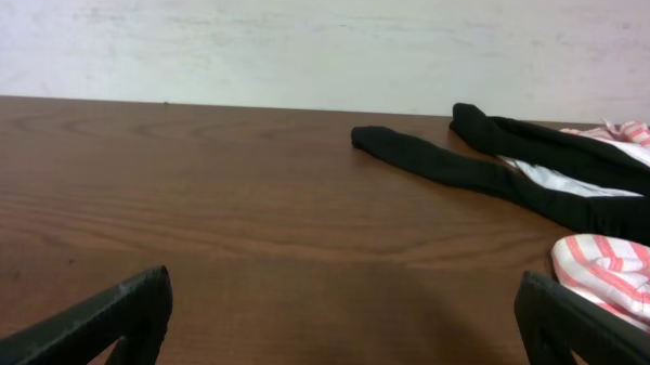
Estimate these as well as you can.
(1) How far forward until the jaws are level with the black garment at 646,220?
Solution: ~19.9 cm
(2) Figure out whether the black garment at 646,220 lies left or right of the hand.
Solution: right
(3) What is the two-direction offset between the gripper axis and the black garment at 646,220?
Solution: right: 27.4 cm / down: 10.3 cm
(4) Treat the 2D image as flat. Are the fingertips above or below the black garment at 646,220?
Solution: below
